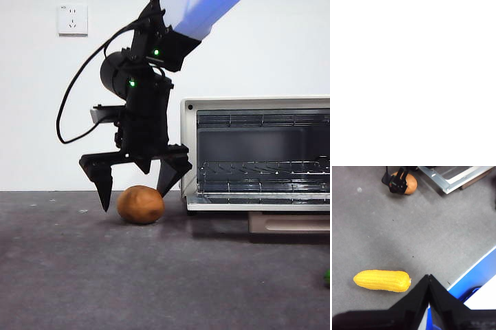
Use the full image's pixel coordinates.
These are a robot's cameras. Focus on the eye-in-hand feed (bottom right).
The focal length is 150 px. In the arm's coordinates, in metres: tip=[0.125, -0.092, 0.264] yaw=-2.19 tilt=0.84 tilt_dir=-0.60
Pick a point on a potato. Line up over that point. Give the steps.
Potato: pixel (408, 183)
Spot straight below the gripper: (431, 314)
Offset right in the image ≈ -0.066 m
Offset up in the image ≈ 0.358 m
Image right, in the arm's axes = (cos(yaw), sin(yaw)) = (cos(-2.19), sin(-2.19)) = (-0.580, -0.814)
Image up, in the arm's axes = (-sin(yaw), cos(yaw)) = (0.814, -0.580)
Move = offset right × image right + offset up × image up = -0.066 × (-0.580, -0.814) + 0.358 × (0.814, -0.580) = (0.330, -0.154) m
Goal = tip + move = (0.125, -0.092) + (0.330, -0.154) = (0.455, -0.246) m
Distance to move = √(0.330² + (-0.154)²) = 0.364 m
Lined up already (within 0.02 m)? 0.364 ≥ 0.02, so no
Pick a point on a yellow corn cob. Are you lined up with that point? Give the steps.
Yellow corn cob: pixel (382, 281)
Spot straight below the gripper: (431, 314)
Offset right in the image ≈ -0.108 m
Offset up in the image ≈ 0.064 m
Image right, in the arm's axes = (cos(yaw), sin(yaw)) = (cos(-2.19), sin(-2.19)) = (-0.580, -0.814)
Image up, in the arm's axes = (-sin(yaw), cos(yaw)) = (0.814, -0.580)
Move = offset right × image right + offset up × image up = -0.108 × (-0.580, -0.814) + 0.064 × (0.814, -0.580) = (0.115, 0.051) m
Goal = tip + move = (0.125, -0.092) + (0.115, 0.051) = (0.240, -0.041) m
Distance to move = √(0.115² + 0.051²) = 0.126 m
Lined up (within 0.02 m)? 0.126 ≥ 0.02, so no
